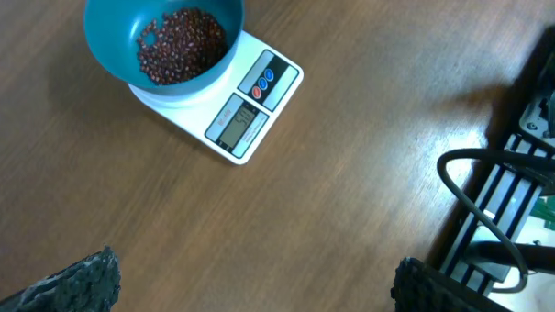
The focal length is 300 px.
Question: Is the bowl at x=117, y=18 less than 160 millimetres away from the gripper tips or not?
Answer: no

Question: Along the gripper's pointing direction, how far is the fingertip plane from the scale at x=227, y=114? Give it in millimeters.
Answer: 297

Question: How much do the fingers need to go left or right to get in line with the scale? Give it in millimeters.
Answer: 43 to the left

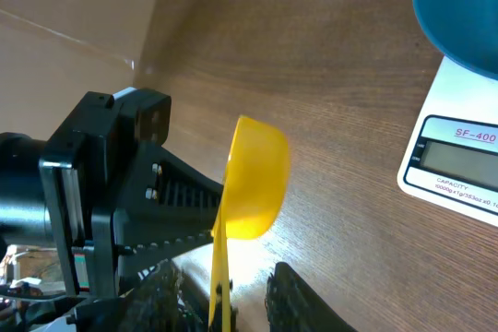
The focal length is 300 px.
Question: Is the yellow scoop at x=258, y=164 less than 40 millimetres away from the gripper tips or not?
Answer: no

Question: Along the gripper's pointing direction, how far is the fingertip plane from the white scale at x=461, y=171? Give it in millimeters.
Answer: 118

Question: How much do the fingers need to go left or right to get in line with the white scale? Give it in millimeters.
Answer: 166 to the right

